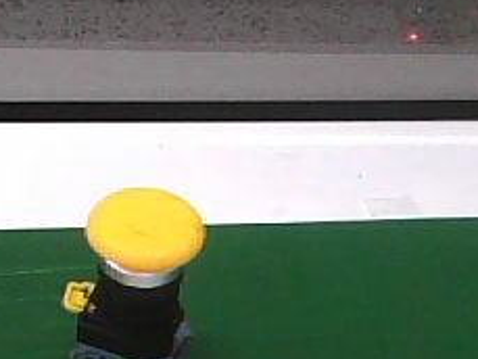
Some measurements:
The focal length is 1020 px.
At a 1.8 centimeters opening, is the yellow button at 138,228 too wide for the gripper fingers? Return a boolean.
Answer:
True
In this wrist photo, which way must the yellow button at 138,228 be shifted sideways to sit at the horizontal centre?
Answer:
Right
